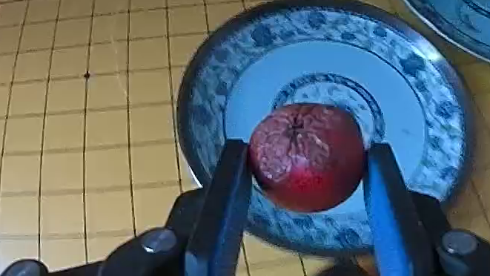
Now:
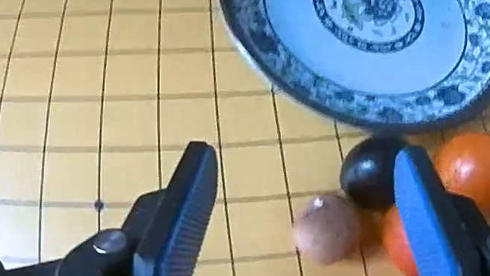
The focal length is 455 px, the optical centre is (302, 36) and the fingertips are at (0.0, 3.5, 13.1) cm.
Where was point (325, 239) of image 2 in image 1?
out of view
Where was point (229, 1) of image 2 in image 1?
[190, 135]
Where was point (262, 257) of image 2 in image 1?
out of view
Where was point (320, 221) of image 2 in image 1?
out of view
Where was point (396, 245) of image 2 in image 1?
out of view
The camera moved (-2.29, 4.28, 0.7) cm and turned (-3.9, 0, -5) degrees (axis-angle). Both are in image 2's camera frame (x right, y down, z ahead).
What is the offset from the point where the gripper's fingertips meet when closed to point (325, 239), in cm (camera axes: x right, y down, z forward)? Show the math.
Same point in image 1: out of view, so can't triangulate
Depth ≈ 13.6 cm
Right of the camera ≈ 0.7 cm
Down from the camera ≈ 6.5 cm
From the fingertips = (right, down, depth) - fingertips = (0.7, 6.5, 13.6) - (0.0, 3.5, 13.1) = (0.7, 3.0, 0.5) cm
Between the fingers? no
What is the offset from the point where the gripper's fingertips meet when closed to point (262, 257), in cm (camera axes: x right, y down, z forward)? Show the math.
Same point in image 1: out of view, so can't triangulate
Depth ≈ 14.6 cm
Right of the camera ≈ -1.4 cm
Down from the camera ≈ 7.8 cm
From the fingertips = (right, down, depth) - fingertips = (-1.4, 7.8, 14.6) - (0.0, 3.5, 13.1) = (-1.4, 4.3, 1.5) cm
Between the fingers? no
